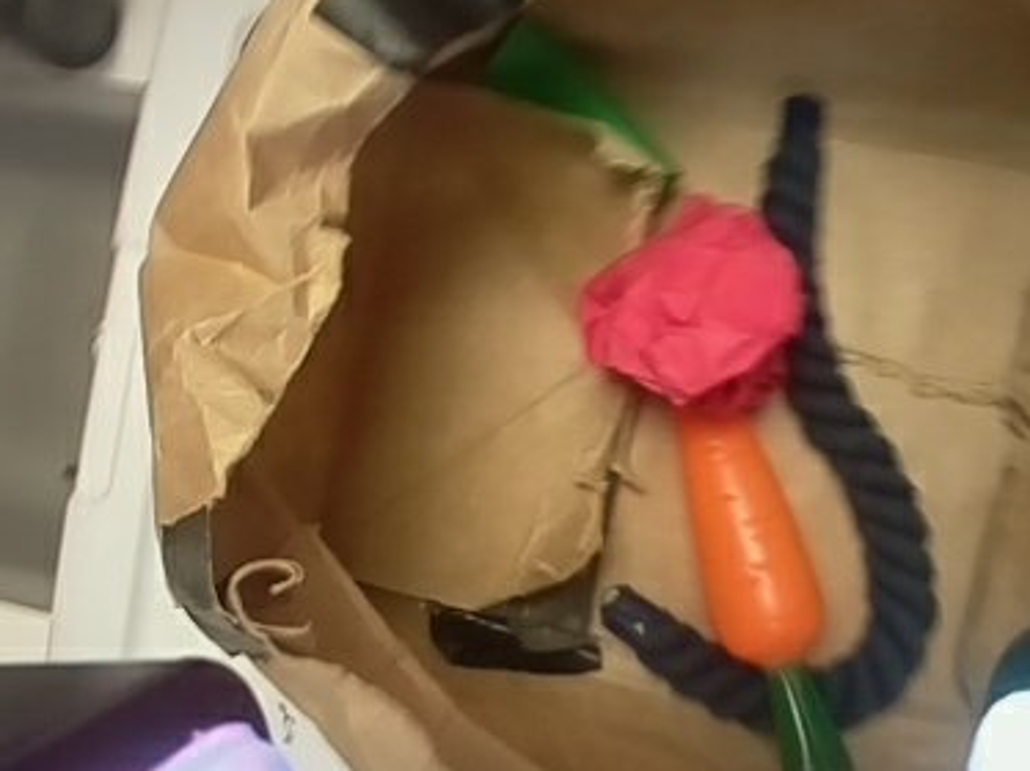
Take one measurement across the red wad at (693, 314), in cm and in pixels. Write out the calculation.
Actual size ≈ 4.8 cm
Edge pixels: (652, 392), (750, 210)
Size in pixels = √((750 - 652)² + (392 - 210)²) = 207 px
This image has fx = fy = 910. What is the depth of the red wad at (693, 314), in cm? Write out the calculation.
Depth = focal length × actual size / size in pixels = 910 × 4.8 / 207 = 21.1 cm
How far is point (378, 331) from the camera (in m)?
0.27
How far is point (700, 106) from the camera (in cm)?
25.8
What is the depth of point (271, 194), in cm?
16.9
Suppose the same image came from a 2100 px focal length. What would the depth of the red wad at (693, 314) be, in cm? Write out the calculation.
Depth = focal length × actual size / size in pixels = 2100 × 4.8 / 207 = 48.7 cm
